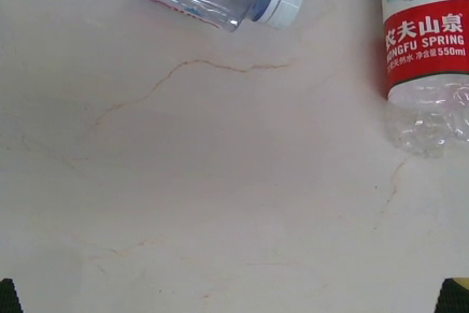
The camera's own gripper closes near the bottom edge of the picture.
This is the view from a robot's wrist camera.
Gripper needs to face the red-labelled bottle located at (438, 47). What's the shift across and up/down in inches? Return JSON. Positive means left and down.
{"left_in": -5.1, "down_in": -0.6}
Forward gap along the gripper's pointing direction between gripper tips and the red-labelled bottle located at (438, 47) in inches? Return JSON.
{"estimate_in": 7.3}
